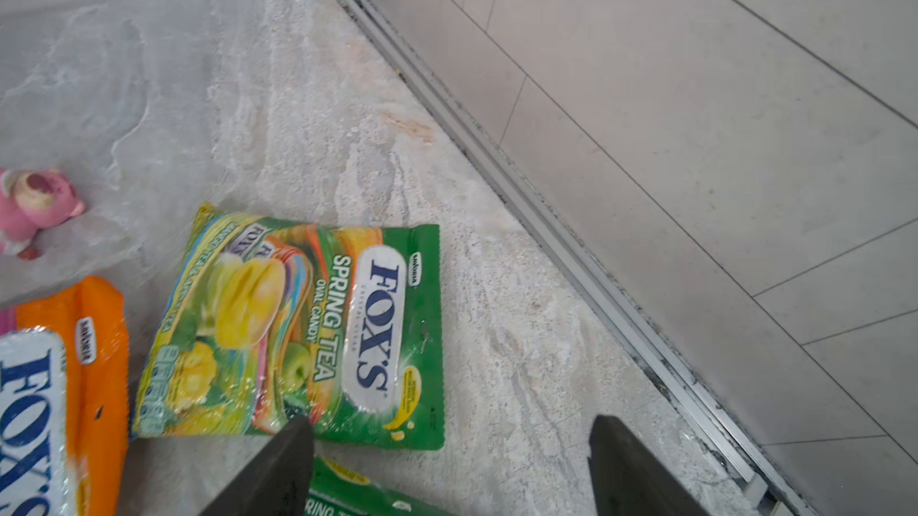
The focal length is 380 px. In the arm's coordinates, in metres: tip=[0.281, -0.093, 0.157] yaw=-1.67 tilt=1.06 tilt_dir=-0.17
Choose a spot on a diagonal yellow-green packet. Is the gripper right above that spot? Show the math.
Diagonal yellow-green packet: pixel (374, 506)
Spot straight below the gripper: (412, 467)
Gap right in the image: about -0.019 m
Gap up in the image: about -0.016 m
Image right, in the arm's axes = (cos(yaw), sin(yaw)) = (cos(-1.67), sin(-1.67)) = (-0.099, -0.995)
Image up, in the arm's axes = (-sin(yaw), cos(yaw)) = (0.995, -0.099)
Move = gap right * image right + gap up * image up = -0.019 * (-0.099, -0.995) + (-0.016) * (0.995, -0.099) = (-0.014, 0.020) m
Target = tip + move = (0.281, -0.093) + (-0.014, 0.020) = (0.267, -0.073) m
Distance to move = sqrt((-0.014)^2 + 0.020^2) = 0.024 m
Lined up (within 0.02 m)? 0.024 >= 0.02, so no
